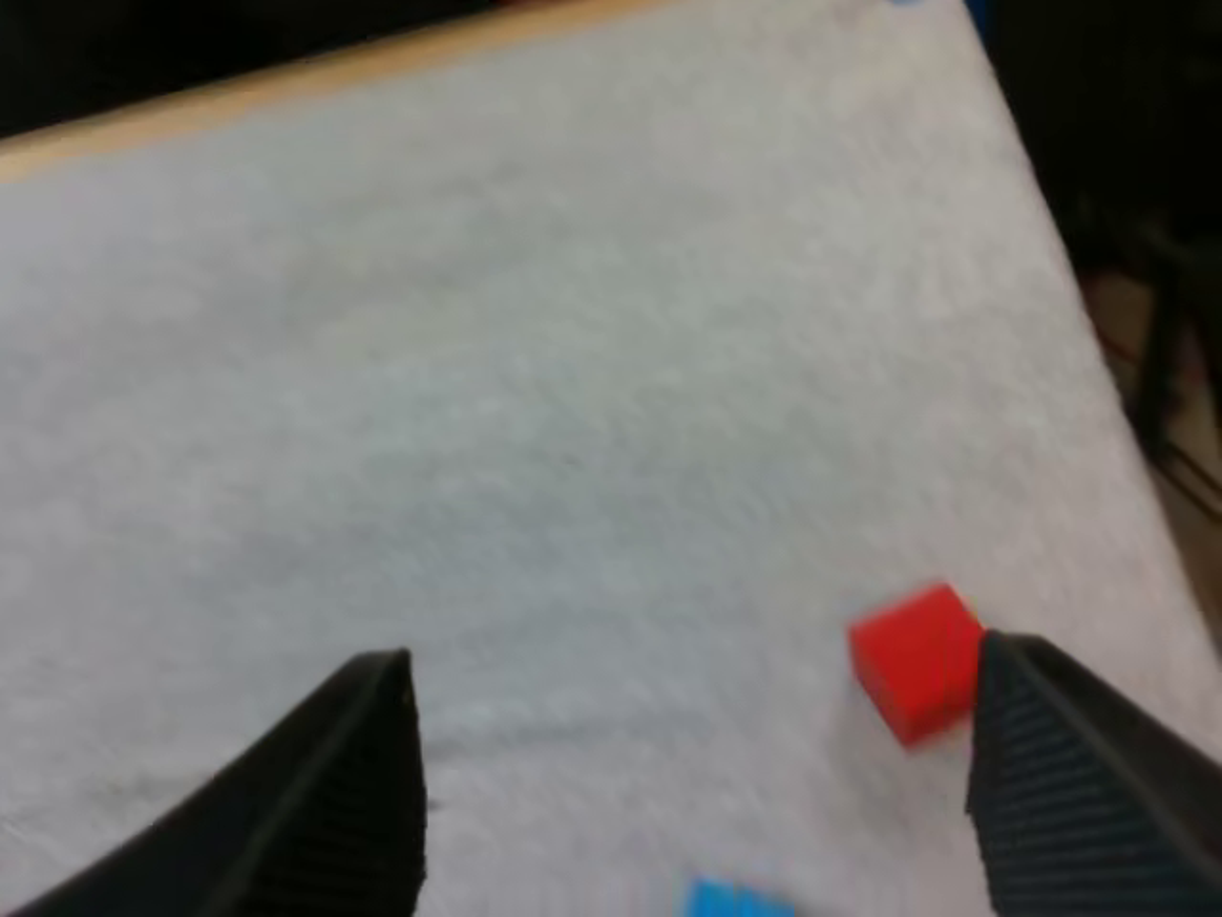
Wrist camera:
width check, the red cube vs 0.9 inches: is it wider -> Yes.
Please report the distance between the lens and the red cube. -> ~15.6 inches.
